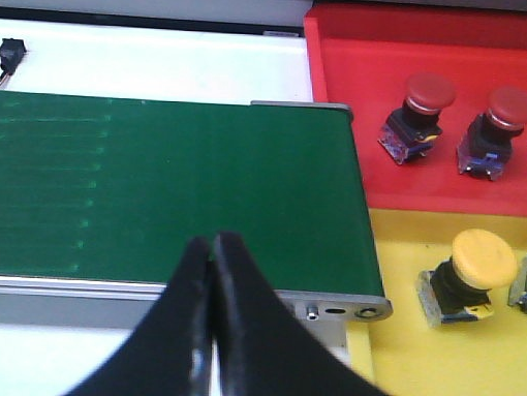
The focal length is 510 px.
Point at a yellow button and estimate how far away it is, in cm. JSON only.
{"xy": [484, 259], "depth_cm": 30.3}
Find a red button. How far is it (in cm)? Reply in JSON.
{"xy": [516, 107], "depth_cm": 38.5}
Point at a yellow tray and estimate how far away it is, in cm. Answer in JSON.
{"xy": [491, 355], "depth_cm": 34.1}
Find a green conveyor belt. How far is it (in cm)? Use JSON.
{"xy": [3, 183], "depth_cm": 33.6}
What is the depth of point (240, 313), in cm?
8.0
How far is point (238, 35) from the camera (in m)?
0.56
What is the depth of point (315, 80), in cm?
46.7
